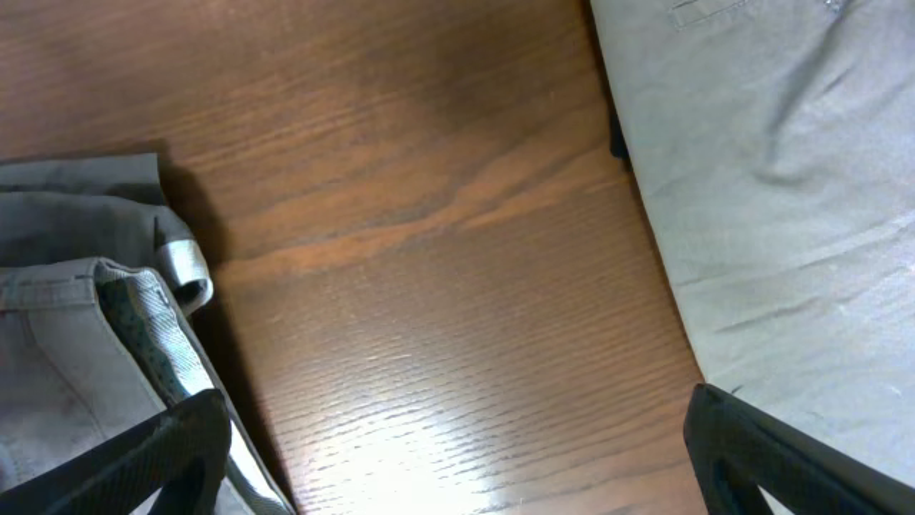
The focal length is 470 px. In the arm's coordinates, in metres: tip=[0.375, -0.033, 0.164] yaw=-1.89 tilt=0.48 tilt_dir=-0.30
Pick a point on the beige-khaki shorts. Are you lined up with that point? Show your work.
Beige-khaki shorts: pixel (787, 172)
Where the gripper would land: (457, 331)
Error right in the image ≈ 0.162 m
Error up in the image ≈ 0.084 m
Image right, in the arm's axes = (cos(yaw), sin(yaw)) = (cos(-1.89), sin(-1.89)) = (-0.314, -0.949)
Image up, in the arm's axes = (-sin(yaw), cos(yaw)) = (0.949, -0.314)
Move = error right × image right + error up × image up = 0.162 × (-0.314, -0.949) + 0.084 × (0.949, -0.314) = (0.029, -0.180) m
Goal = tip + move = (0.375, -0.033) + (0.029, -0.180) = (0.404, -0.213) m
Length of the move = √(0.029² + (-0.180)²) = 0.182 m
Lined up (within 0.02 m)? 0.182 ≥ 0.02, so no
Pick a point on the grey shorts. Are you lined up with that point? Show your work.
Grey shorts: pixel (70, 301)
Where the gripper would land: (457, 331)
Error right in the image ≈ -0.187 m
Error up in the image ≈ 0.018 m
Image right, in the arm's axes = (cos(yaw), sin(yaw)) = (cos(-1.89), sin(-1.89)) = (-0.314, -0.949)
Image up, in the arm's axes = (-sin(yaw), cos(yaw)) = (0.949, -0.314)
Move = error right × image right + error up × image up = -0.187 × (-0.314, -0.949) + 0.018 × (0.949, -0.314) = (0.076, 0.172) m
Goal = tip + move = (0.375, -0.033) + (0.076, 0.172) = (0.451, 0.139) m
Length of the move = √(0.076² + 0.172²) = 0.188 m
Lined up (within 0.02 m)? 0.188 ≥ 0.02, so no
